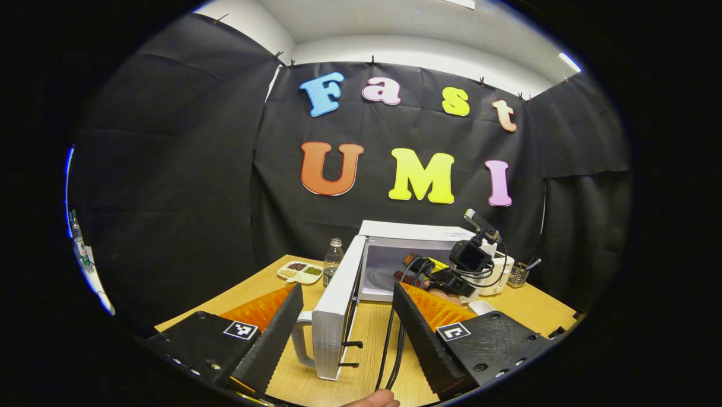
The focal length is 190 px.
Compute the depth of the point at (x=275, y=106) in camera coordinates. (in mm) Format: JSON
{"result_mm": 838}
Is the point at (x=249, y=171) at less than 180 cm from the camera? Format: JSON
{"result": true}
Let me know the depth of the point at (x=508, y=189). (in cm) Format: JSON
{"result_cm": 81.4}
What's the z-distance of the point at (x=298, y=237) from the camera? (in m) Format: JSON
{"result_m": 0.869}
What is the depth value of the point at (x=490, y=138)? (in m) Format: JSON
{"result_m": 0.830}
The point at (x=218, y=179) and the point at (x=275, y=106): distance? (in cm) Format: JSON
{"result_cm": 55.1}
